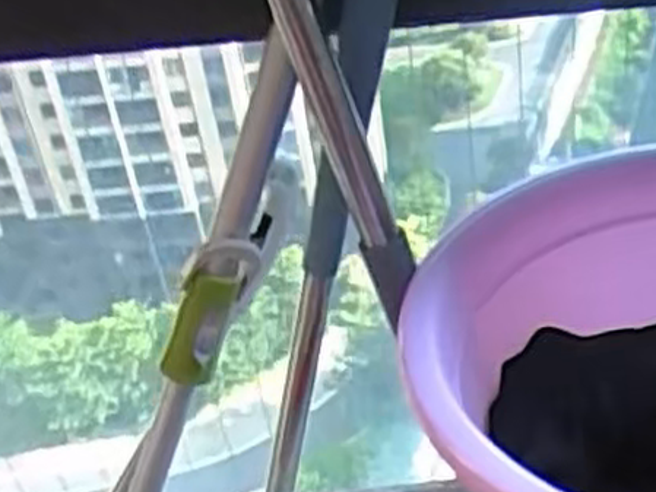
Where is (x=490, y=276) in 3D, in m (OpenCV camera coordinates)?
(0.113, 0.021, 0.737)

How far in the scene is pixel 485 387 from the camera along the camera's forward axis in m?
0.754

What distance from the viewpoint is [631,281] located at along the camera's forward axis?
2.435 ft

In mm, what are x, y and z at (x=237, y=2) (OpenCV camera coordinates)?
(-51, -142, 641)

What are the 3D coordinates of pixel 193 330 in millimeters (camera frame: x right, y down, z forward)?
(-86, 56, 713)

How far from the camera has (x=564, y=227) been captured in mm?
747

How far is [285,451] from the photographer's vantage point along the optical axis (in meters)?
0.831

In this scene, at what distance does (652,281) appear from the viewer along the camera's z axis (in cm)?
74.0

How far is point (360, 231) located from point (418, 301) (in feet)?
0.259

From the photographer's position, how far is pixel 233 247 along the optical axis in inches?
26.85

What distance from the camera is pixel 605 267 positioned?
2.448 ft

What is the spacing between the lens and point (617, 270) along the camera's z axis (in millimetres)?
745

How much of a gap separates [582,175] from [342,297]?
0.191m

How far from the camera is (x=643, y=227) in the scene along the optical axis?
0.751m
